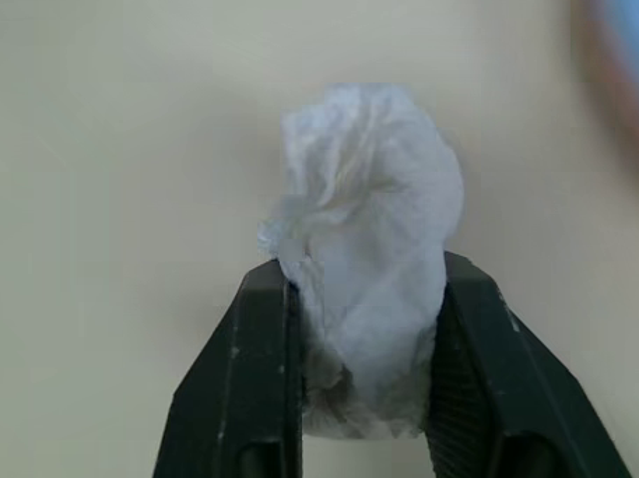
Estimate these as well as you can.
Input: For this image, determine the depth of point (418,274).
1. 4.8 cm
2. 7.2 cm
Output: 2
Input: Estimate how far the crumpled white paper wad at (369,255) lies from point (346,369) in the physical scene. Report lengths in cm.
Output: 1.5 cm.
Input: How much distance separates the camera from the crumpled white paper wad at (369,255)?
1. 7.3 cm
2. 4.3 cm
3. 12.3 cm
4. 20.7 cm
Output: 1
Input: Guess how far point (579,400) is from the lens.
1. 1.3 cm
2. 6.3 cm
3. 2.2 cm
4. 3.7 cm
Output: 2
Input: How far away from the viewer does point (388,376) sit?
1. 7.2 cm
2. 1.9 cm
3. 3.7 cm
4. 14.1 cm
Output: 1
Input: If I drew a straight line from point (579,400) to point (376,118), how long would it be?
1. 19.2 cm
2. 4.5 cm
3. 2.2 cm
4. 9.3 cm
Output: 2
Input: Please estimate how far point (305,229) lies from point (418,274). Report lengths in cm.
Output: 1.7 cm.
